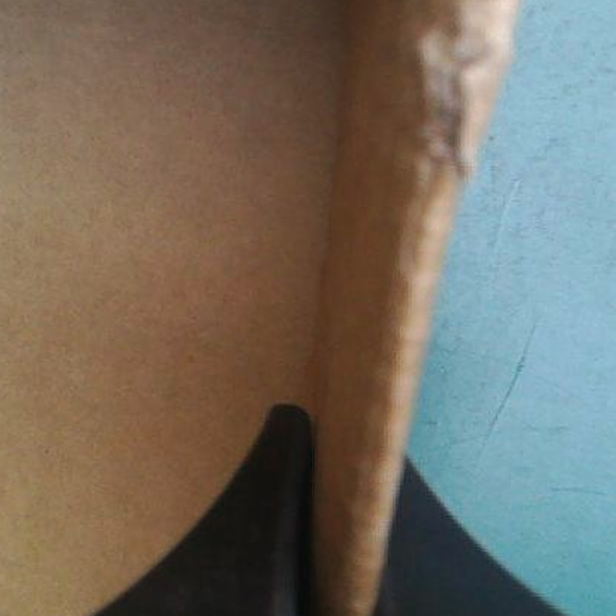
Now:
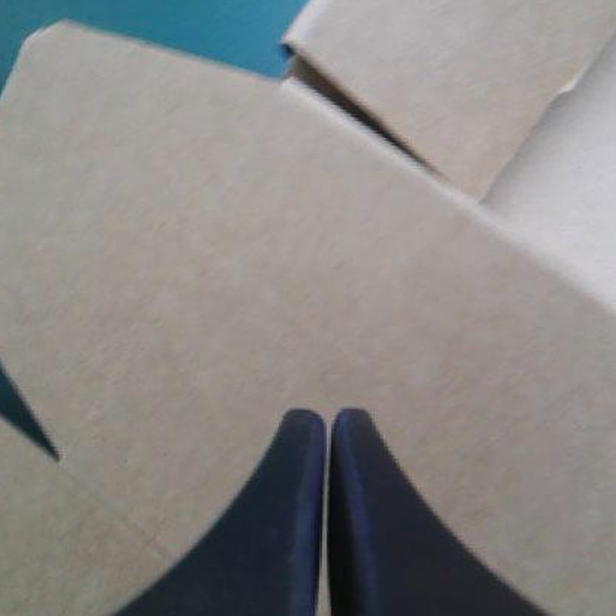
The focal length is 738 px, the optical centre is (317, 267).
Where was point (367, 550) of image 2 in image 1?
on the gripper
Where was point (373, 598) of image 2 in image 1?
on the gripper
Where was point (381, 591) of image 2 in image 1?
on the gripper
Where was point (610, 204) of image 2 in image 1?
out of view
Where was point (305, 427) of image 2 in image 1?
on the gripper
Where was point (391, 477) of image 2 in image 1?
on the gripper
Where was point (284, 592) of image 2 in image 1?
on the gripper
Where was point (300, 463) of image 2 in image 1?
on the gripper
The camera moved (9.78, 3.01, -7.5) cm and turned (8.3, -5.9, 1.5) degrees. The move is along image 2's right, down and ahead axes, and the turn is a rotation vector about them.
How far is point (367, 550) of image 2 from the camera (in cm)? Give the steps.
In image 1: it moves with the camera, so can't triangulate
Depth by eye ≈ 7.9 cm
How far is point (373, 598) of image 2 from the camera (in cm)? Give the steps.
In image 1: it moves with the camera, so can't triangulate
Depth by eye ≈ 7.0 cm
